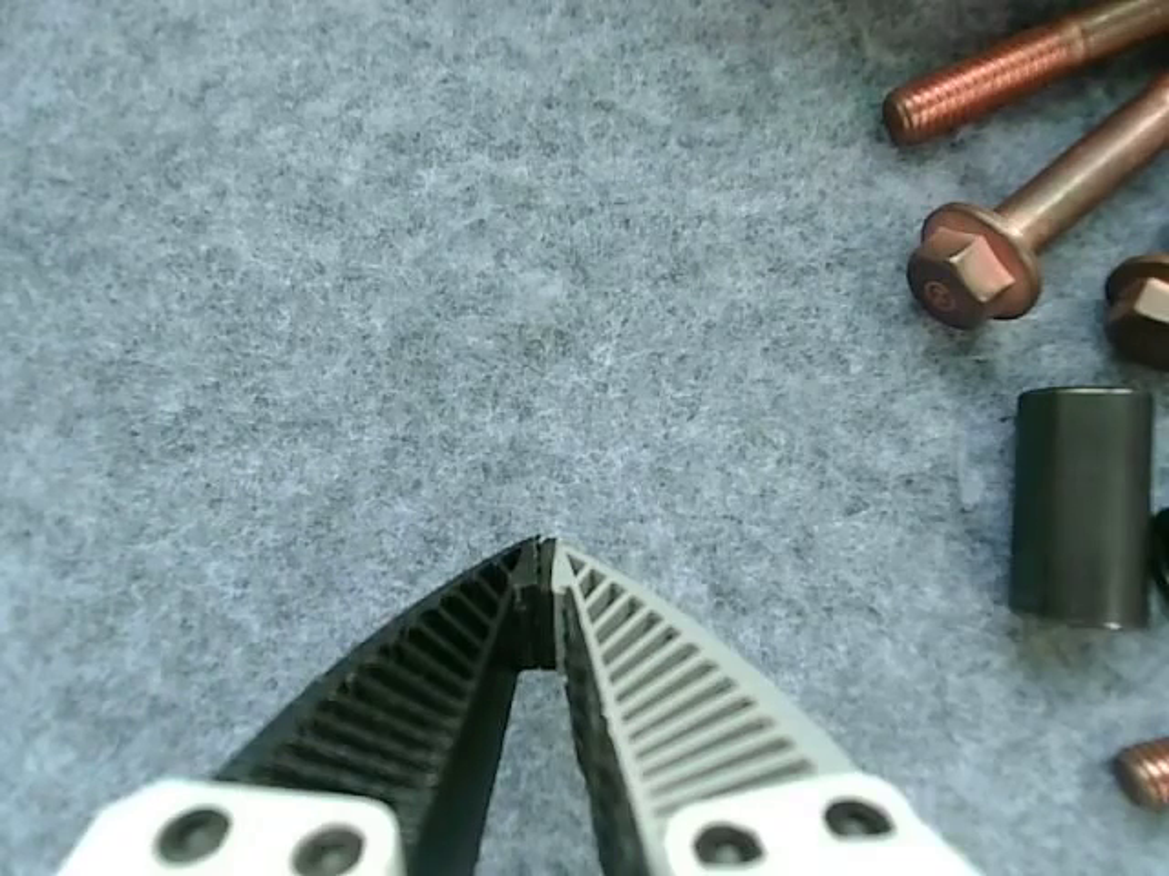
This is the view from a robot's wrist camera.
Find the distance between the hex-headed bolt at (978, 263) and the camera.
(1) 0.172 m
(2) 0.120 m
(2) 0.120 m
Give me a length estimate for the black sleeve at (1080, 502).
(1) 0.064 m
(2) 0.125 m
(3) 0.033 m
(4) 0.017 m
(3) 0.033 m
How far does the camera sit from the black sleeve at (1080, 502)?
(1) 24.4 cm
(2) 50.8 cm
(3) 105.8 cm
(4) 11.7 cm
(4) 11.7 cm
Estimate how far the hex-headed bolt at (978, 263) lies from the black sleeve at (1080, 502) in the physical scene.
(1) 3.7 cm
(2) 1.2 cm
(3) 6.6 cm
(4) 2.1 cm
(1) 3.7 cm
